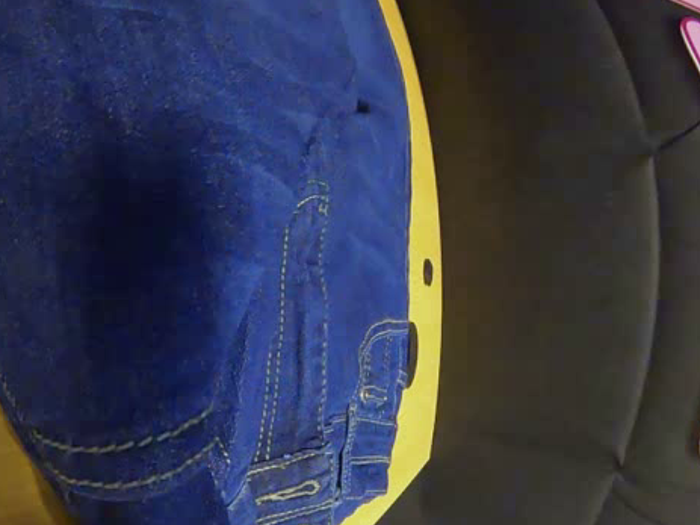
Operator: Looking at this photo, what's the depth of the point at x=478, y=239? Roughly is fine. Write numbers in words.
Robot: forty-eight centimetres
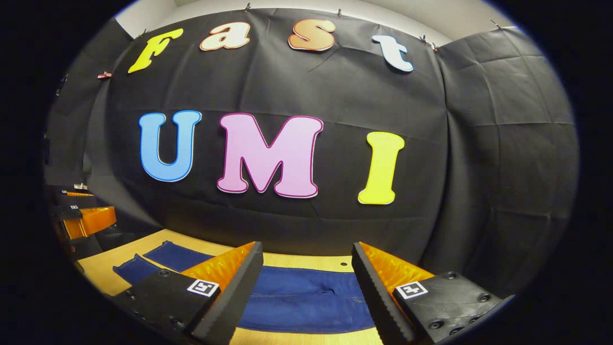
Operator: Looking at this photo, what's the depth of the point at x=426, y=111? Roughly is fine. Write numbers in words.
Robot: sixty-four centimetres
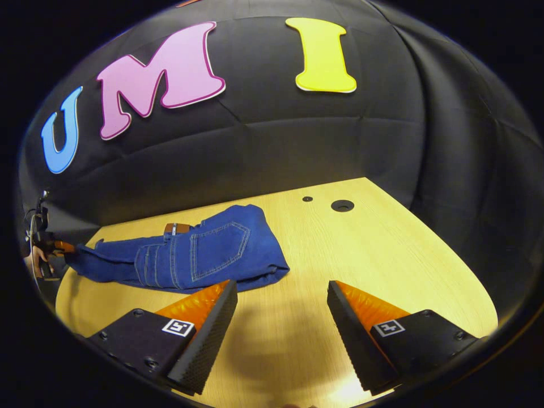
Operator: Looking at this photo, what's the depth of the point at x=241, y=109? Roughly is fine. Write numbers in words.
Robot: thirty-six centimetres
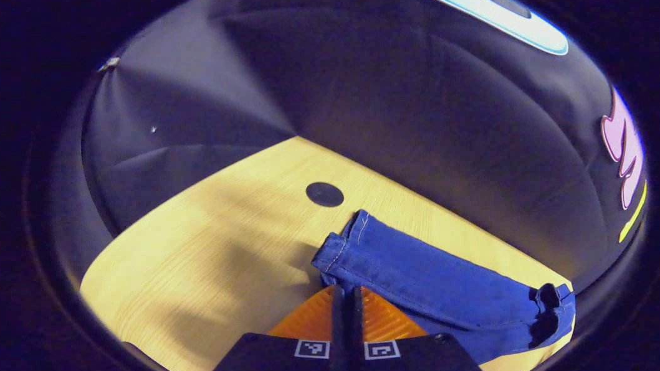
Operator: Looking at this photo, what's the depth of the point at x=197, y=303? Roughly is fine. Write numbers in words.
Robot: twelve centimetres
